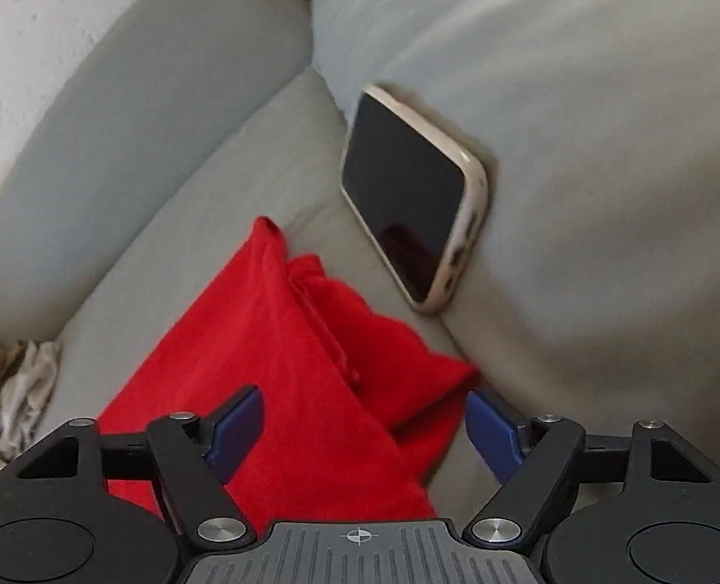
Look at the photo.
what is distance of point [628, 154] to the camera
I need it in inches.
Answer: 4.9 in
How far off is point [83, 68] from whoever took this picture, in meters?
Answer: 0.527 m
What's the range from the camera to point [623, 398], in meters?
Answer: 0.121 m
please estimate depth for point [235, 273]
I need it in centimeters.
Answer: 31.9 cm
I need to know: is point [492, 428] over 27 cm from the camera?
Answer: no
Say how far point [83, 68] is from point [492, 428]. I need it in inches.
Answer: 27.5 in
